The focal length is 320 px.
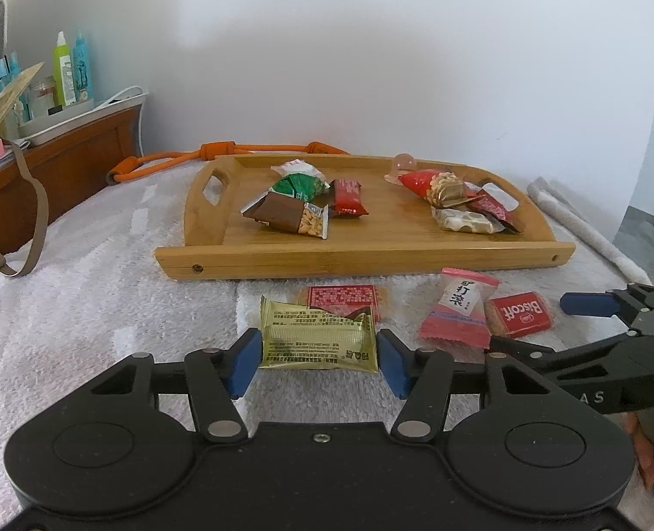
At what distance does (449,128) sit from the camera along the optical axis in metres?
0.481

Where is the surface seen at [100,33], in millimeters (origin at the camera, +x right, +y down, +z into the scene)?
(-534, -545, 466)

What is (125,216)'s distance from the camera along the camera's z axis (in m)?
0.319

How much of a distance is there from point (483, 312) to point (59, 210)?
58.8 centimetres

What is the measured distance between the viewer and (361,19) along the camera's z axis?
0.408 m

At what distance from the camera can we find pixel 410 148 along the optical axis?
518 mm

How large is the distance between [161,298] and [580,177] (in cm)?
66.7

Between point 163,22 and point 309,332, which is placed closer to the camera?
point 309,332

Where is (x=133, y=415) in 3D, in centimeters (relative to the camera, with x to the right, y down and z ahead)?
(-4.4, 3.4, 5.8)

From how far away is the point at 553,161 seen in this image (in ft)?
1.489

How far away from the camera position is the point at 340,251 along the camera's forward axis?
22.1 cm

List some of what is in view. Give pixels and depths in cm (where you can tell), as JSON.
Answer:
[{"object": "brown packet", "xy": [286, 215], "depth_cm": 26.8}, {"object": "white towel", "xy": [84, 313], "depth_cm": 19.4}, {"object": "green wrapper", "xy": [299, 186], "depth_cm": 31.6}, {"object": "wooden tray", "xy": [366, 261], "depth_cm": 23.0}, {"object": "flat red packet", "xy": [342, 297], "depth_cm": 21.8}, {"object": "clear pink jelly cup", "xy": [403, 163]}]

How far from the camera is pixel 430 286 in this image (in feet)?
0.780

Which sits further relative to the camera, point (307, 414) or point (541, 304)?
point (541, 304)

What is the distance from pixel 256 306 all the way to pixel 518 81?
527 millimetres

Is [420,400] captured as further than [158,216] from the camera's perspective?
No

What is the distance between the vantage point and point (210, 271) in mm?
217

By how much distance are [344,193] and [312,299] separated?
5.31 inches
